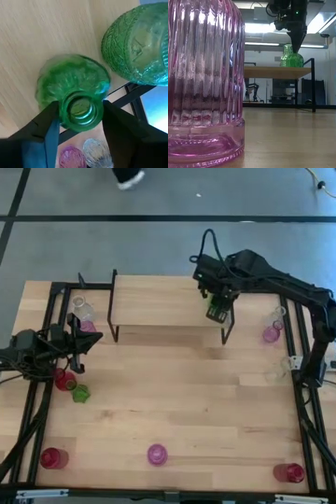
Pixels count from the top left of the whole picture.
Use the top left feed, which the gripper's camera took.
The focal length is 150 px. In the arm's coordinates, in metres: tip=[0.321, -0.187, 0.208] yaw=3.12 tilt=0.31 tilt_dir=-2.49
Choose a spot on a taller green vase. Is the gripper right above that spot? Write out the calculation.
Taller green vase: at (157, 44)
Where the gripper would land: (78, 109)
Error right in the picture: about 0.056 m
Error up in the picture: about 0.047 m
Picture right, in the arm's axes = (cos(yaw), sin(yaw)) = (cos(3.12), sin(3.12)) = (-1.000, 0.022)
Picture up, in the arm's axes = (-sin(yaw), cos(yaw)) = (-0.022, -1.000)
Move = error right * picture right + error up * picture up = 0.056 * (-1.000, 0.022) + 0.047 * (-0.022, -1.000) = (-0.057, -0.046) m
Goal = tip + move = (0.321, -0.187) + (-0.057, -0.046) = (0.264, -0.233) m
Length of the move = sqrt((-0.057)^2 + (-0.046)^2) = 0.073 m
Lined up (within 0.02 m)? 0.073 >= 0.02, so no
